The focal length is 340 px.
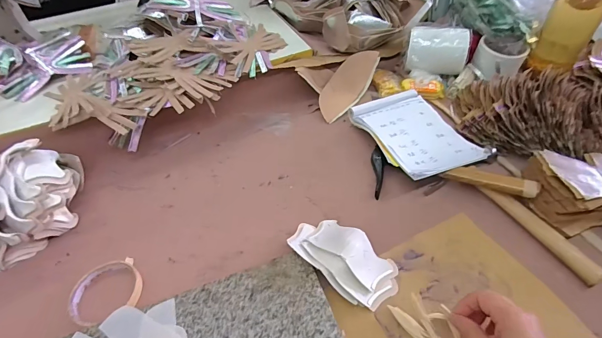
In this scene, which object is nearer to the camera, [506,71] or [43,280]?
[43,280]

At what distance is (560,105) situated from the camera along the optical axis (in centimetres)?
50.6

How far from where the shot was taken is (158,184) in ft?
1.892

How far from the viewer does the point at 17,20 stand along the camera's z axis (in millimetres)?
709

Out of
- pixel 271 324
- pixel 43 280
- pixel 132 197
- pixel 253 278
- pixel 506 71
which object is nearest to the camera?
pixel 271 324

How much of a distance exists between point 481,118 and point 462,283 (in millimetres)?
290

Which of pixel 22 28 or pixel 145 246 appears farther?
pixel 22 28

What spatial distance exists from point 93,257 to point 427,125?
568 millimetres

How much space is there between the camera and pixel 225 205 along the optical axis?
0.539 m

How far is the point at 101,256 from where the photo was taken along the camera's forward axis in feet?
1.620

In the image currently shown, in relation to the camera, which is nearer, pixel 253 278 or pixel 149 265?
pixel 253 278

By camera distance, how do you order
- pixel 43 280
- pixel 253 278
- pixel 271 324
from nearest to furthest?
pixel 271 324
pixel 253 278
pixel 43 280

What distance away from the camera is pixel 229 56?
2.088 ft

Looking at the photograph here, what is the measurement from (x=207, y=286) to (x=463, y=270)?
33.2cm

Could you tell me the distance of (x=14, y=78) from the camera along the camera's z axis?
64.3cm

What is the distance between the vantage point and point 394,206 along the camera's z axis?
51.3 centimetres

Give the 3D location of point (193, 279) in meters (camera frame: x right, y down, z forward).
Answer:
(-0.145, 0.150, 0.457)

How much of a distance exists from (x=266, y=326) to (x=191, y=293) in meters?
0.106

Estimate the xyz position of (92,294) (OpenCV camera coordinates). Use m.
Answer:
(-0.283, 0.170, 0.458)

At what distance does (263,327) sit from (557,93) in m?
0.575

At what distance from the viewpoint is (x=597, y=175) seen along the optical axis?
1.480 ft

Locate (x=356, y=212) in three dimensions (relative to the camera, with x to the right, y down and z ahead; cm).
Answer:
(8.4, 6.6, 51.1)

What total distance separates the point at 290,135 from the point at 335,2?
342mm
